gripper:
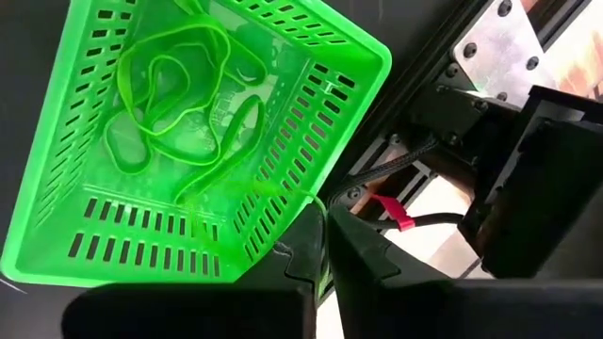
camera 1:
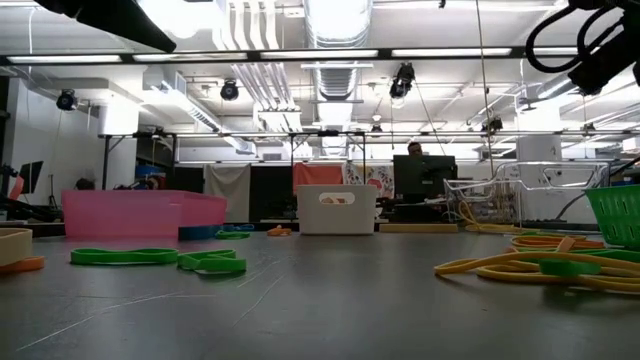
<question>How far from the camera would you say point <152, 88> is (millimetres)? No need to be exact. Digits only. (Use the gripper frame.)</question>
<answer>154</answer>
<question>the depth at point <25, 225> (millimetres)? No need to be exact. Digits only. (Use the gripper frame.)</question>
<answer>113</answer>
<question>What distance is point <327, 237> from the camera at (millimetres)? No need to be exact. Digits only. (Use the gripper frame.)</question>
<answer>95</answer>
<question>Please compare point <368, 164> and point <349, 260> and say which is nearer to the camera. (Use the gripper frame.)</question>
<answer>point <349, 260></answer>
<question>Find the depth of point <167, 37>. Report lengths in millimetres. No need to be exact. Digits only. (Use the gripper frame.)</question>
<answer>146</answer>
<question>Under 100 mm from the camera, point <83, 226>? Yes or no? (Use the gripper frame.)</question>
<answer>no</answer>
